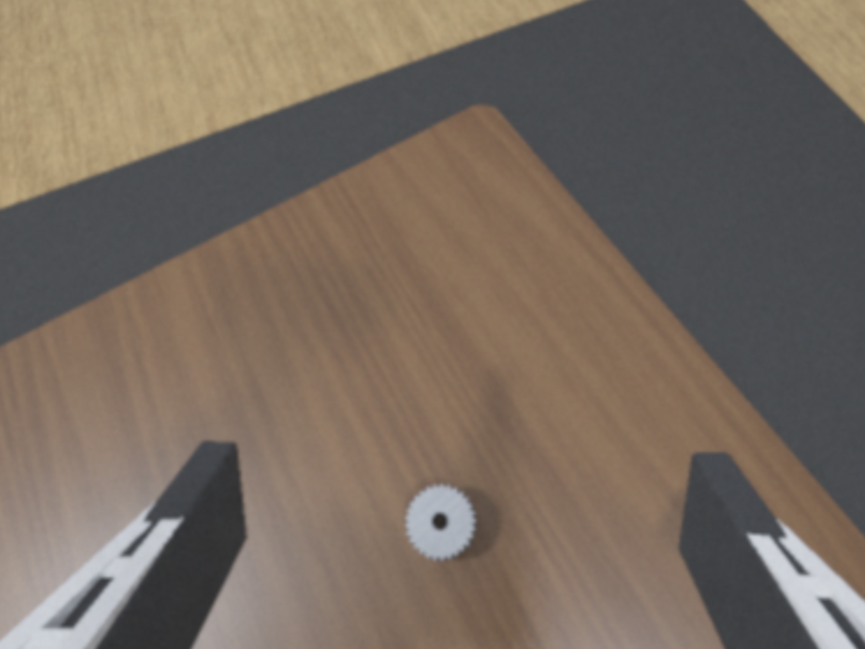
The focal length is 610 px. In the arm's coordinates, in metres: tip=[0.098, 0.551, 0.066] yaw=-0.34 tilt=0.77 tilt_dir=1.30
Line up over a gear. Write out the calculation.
Gear: at (427, 515)
Where the gripper would land if it went straight down: (486, 549)
Gap right in the image ≈ -0.022 m
Gap up in the image ≈ 0.011 m
Image right, in the arm's axes = (cos(yaw), sin(yaw)) = (cos(-0.34), sin(-0.34)) = (0.943, -0.333)
Image up, in the arm's axes = (-sin(yaw), cos(yaw)) = (0.333, 0.943)
Move = gap right × image right + gap up × image up = -0.022 × (0.943, -0.333) + 0.011 × (0.333, 0.943) = (-0.017, 0.018) m
Goal = tip + move = (0.098, 0.551) + (-0.017, 0.018) = (0.081, 0.569) m
Distance to move = √((-0.017)² + 0.018²) = 0.025 m
Lined up before moving (within 0.02 m)? 0.025 ≥ 0.02, so no
